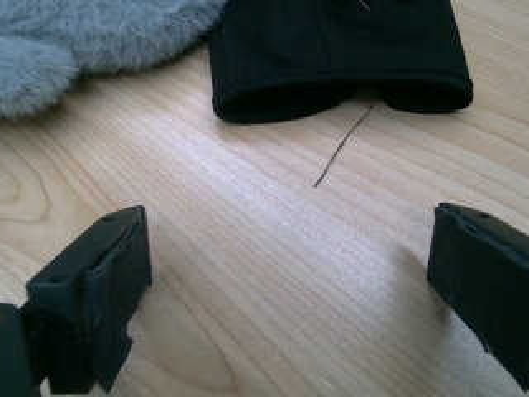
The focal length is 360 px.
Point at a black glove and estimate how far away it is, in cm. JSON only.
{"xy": [338, 57], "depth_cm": 12.0}
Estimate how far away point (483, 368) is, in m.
0.092
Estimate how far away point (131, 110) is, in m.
0.133
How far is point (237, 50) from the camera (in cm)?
12.7
